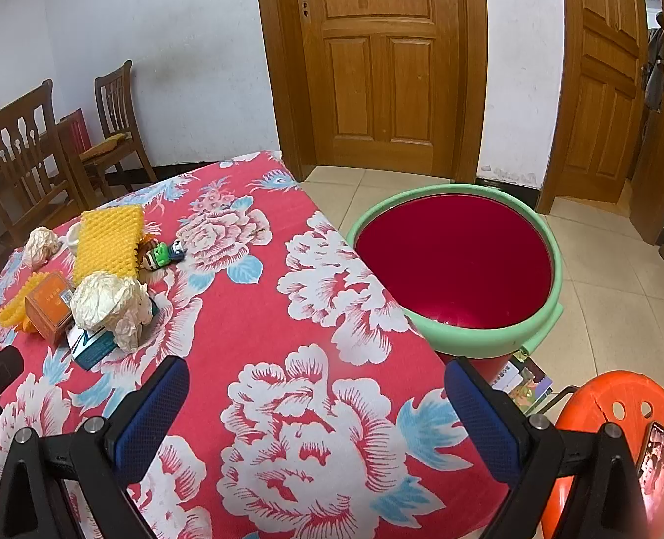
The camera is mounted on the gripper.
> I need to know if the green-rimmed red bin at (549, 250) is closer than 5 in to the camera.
No.
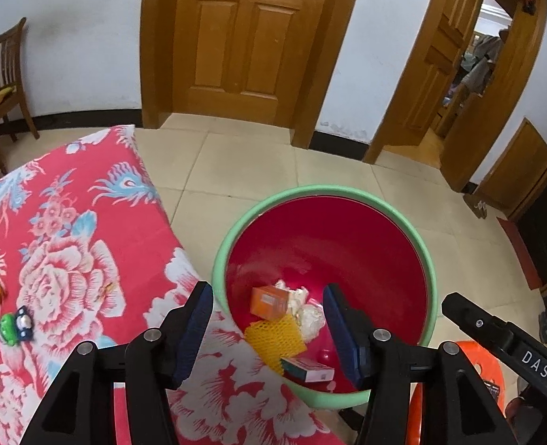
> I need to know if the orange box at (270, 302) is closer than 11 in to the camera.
No.
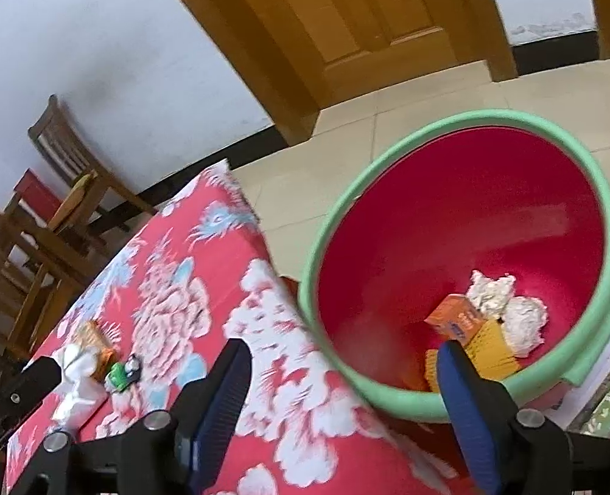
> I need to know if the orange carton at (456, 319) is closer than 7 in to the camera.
No.
